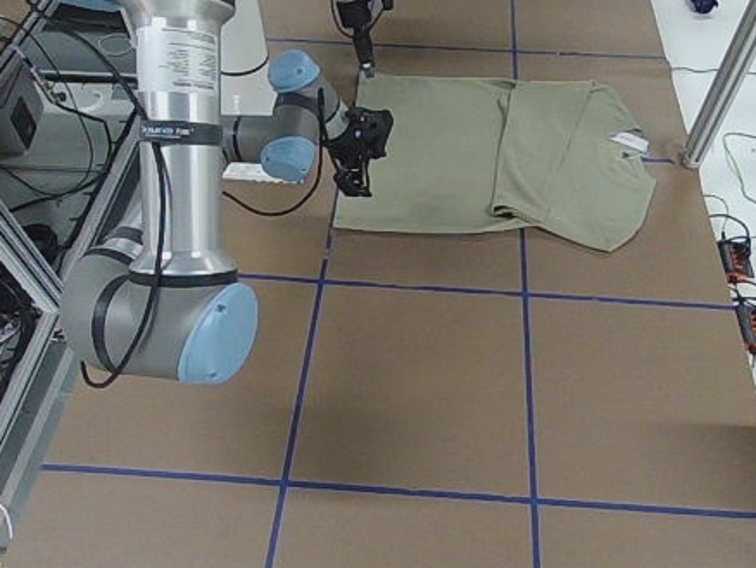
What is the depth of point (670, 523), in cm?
98.3
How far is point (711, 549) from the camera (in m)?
0.963
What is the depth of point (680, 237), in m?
1.318
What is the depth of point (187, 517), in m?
0.989
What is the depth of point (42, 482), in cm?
101.9
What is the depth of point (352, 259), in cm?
128.3
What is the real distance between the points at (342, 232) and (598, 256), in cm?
52.4
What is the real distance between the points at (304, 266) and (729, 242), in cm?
91.6
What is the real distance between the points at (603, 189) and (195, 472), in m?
1.004
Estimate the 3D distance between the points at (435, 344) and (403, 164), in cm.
47.5
